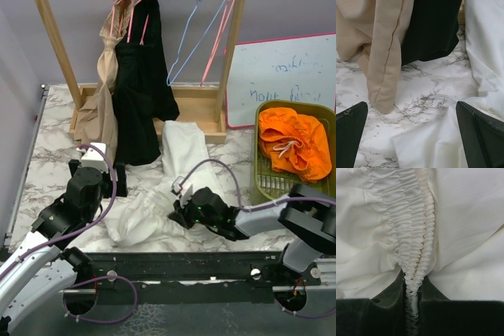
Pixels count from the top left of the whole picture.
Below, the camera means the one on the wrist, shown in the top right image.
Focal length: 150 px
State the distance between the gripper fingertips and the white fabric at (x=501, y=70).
The Euclidean distance from the gripper fingertips to the white fabric at (x=501, y=70) is 26.0 cm.
